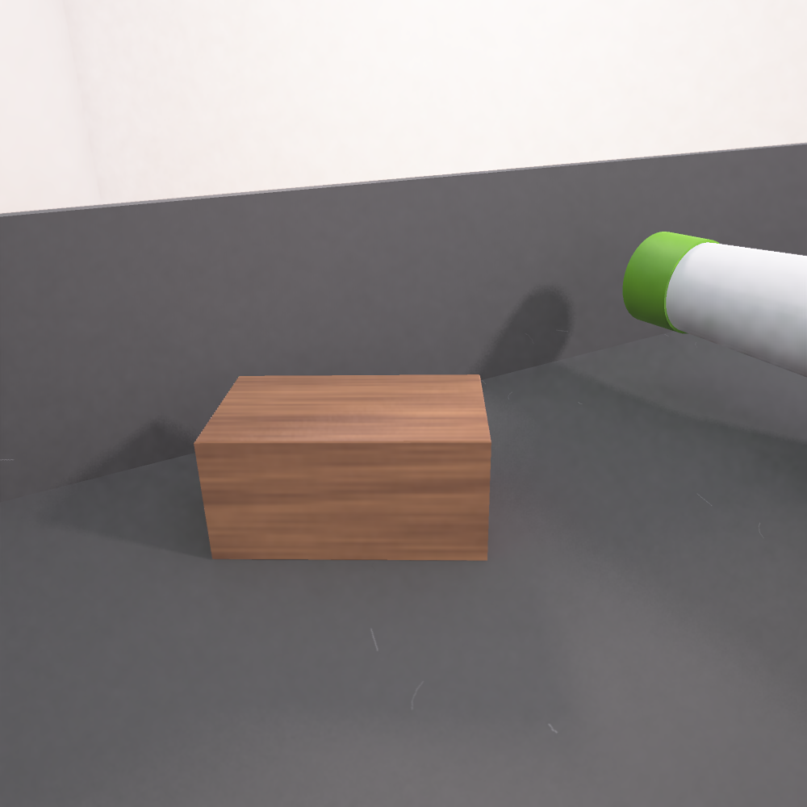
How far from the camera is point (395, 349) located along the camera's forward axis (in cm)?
23.1

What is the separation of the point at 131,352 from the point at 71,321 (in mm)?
17

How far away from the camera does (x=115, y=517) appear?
176 mm

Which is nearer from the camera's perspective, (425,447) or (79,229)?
(425,447)

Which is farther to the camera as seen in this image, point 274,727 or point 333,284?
point 333,284

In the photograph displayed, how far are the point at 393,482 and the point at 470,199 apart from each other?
0.115 meters

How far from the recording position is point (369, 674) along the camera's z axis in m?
0.127

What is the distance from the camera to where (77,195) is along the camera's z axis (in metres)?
3.712

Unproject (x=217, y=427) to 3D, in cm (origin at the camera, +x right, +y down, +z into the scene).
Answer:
(-4.1, 0.5, 15.3)

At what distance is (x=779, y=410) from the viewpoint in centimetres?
22.6

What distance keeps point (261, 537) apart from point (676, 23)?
8.815 feet

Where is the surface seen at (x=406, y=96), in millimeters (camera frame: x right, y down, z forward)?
(11, -1244, 2835)

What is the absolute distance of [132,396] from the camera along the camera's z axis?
0.631ft

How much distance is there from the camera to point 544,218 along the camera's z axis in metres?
0.244

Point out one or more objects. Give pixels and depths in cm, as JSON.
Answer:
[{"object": "block", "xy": [348, 468], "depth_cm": 14.8}]

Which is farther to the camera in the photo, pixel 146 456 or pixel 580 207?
pixel 580 207

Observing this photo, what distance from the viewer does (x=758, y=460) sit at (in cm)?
19.6

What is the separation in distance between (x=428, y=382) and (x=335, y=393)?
0.077 ft
